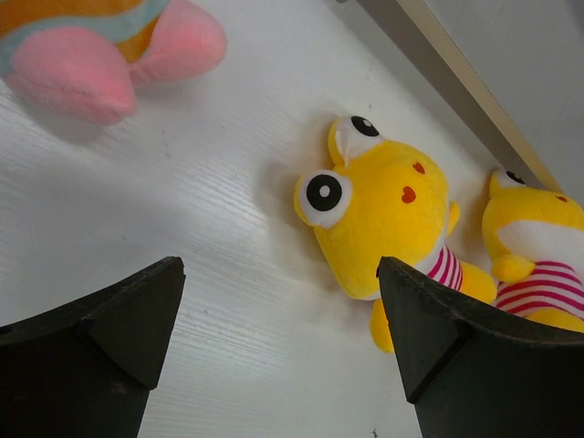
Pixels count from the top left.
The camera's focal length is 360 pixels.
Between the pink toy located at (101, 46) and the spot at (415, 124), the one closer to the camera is the pink toy located at (101, 46).
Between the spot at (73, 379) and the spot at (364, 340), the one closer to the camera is the spot at (73, 379).
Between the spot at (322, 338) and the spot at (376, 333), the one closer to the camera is the spot at (376, 333).
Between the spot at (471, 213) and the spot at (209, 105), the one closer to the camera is the spot at (209, 105).
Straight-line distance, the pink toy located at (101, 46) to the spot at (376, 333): 23.9 centimeters.
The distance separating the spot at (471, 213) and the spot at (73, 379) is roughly 41.3 centimeters.
